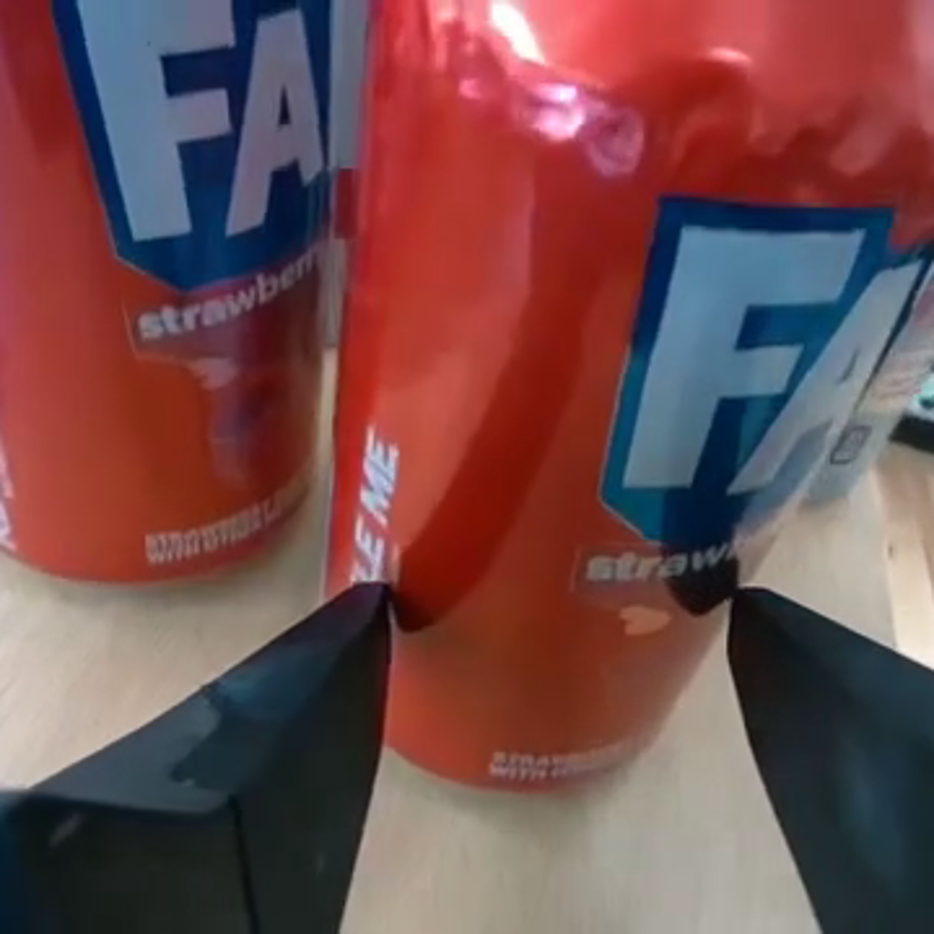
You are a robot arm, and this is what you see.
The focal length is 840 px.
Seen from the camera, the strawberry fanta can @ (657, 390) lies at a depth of three inches.
